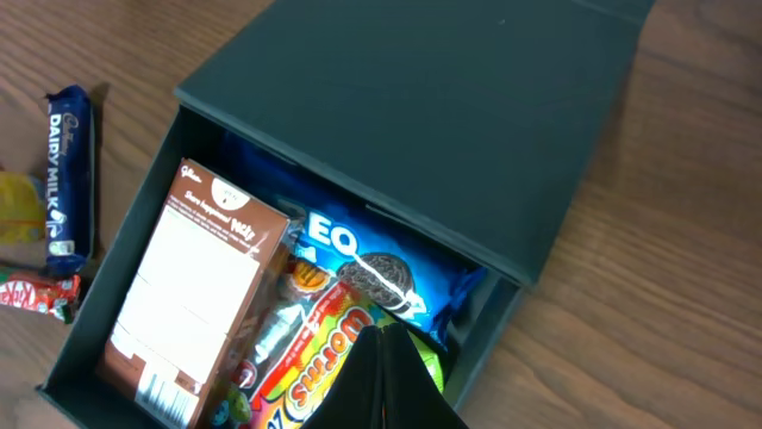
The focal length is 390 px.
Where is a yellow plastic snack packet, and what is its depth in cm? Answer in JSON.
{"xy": [22, 197], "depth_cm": 29.1}
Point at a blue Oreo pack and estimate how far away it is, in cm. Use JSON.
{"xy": [417, 280], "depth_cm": 20.3}
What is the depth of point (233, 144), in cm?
24.0
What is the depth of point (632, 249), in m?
0.222
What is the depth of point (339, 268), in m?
0.219
